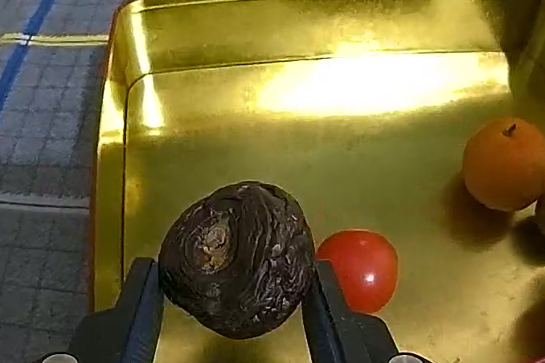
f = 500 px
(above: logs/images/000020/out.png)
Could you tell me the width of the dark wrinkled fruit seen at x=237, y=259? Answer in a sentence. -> I'd put it at 0.036 m.
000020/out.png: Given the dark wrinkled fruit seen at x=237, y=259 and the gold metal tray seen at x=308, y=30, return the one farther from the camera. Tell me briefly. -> Probably the gold metal tray.
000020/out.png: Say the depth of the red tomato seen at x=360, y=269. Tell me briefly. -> Depth: 0.154 m.
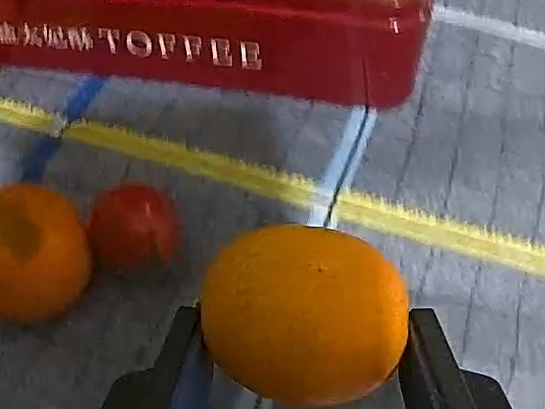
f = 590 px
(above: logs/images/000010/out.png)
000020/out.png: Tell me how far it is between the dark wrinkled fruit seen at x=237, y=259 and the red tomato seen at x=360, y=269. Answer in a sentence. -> They're about 0.062 m apart.
